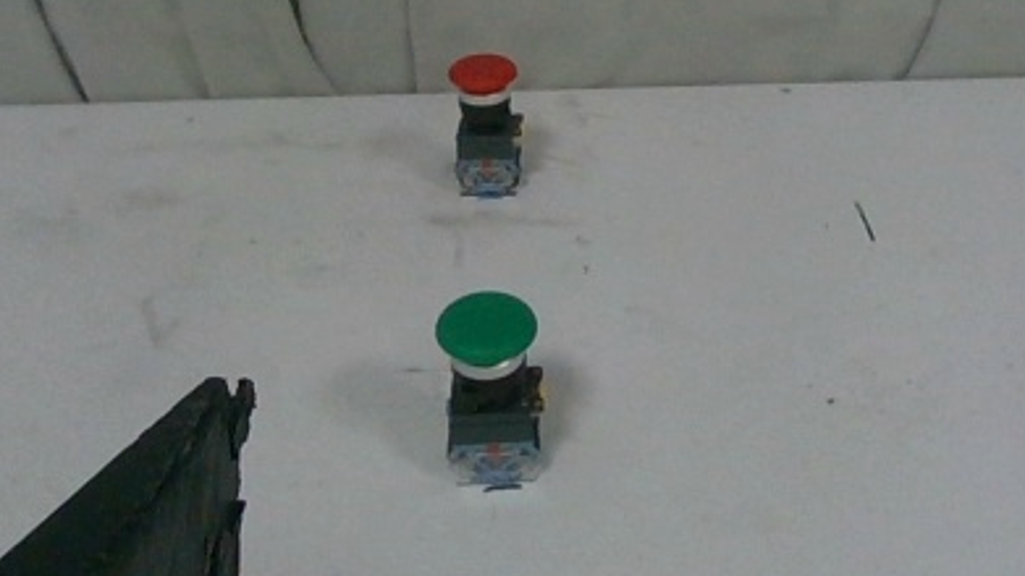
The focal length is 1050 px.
If the camera faces along -z, as in OpenGL, which would have the larger z coordinate, the red-capped button @ column 483, row 72 or the green button @ column 483, row 331?
=> the green button
Scanning this photo from bottom to top, which do you reach first, the red-capped button @ column 483, row 72 or the green button @ column 483, row 331?
=> the green button
